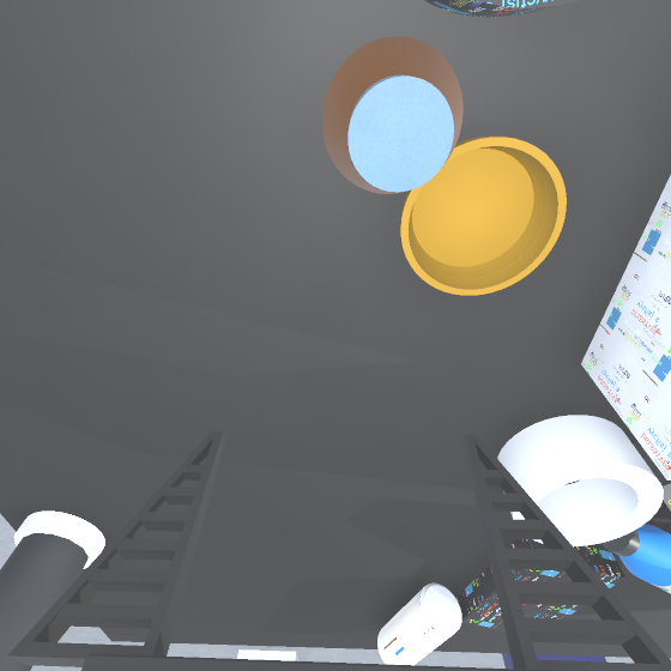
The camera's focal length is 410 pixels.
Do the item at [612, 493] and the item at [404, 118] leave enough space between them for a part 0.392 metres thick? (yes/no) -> no
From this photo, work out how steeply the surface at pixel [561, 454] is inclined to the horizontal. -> approx. 90°
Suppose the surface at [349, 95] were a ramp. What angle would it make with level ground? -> approx. 63°
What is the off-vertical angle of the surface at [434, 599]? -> approx. 0°
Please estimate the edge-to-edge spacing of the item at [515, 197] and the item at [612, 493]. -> approx. 0.150 metres
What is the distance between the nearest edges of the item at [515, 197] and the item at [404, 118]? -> approx. 0.011 metres
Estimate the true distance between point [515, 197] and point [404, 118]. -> approx. 0.153 metres
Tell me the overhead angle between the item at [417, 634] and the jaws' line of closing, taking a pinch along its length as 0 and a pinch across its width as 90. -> approx. 69°
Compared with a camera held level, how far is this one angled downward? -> approx. 56°
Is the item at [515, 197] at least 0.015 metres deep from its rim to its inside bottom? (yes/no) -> yes
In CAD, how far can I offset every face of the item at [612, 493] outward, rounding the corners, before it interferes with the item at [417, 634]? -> approx. 0.184 metres
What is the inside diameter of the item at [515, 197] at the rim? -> approx. 0.080 metres
